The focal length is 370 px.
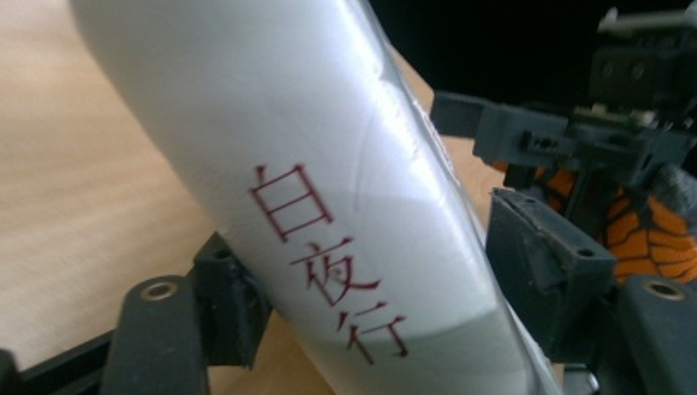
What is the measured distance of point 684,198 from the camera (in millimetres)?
199

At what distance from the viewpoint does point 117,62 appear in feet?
0.208

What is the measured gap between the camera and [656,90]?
0.196 metres

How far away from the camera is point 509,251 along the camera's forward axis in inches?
3.37

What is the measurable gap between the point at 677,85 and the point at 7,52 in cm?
32.6

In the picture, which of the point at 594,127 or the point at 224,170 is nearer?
the point at 224,170

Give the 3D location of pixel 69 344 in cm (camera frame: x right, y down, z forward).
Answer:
(-8.9, 4.7, 11.7)

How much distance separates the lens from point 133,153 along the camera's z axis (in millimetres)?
171

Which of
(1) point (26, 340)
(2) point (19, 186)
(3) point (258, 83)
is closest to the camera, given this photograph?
(3) point (258, 83)

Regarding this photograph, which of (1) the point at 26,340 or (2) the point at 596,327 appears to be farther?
(1) the point at 26,340

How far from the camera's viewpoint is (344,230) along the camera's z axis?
0.222ft

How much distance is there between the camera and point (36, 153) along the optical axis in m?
0.144

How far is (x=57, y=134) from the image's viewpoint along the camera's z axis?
154 millimetres

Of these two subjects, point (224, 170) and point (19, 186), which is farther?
point (19, 186)

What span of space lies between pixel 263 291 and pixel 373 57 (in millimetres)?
51

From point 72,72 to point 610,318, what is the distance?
0.739 feet

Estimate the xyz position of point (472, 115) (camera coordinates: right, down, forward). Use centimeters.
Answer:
(7.1, -4.7, 21.2)

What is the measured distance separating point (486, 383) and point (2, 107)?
19.6cm

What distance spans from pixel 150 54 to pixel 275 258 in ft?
0.138

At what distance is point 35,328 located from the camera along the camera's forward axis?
0.114m

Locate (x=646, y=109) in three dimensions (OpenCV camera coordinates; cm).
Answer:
(16.1, -4.8, 20.1)

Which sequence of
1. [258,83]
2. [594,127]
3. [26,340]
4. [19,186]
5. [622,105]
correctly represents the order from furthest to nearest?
[622,105] → [594,127] → [19,186] → [26,340] → [258,83]

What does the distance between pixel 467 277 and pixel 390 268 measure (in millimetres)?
16
